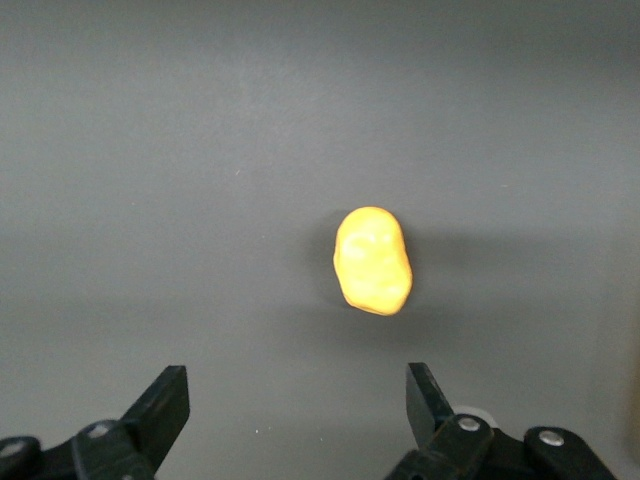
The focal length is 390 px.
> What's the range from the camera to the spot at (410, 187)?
34.5 cm
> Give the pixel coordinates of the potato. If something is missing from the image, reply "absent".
(373, 260)
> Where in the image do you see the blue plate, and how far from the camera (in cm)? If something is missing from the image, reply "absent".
absent
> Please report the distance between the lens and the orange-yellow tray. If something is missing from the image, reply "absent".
absent
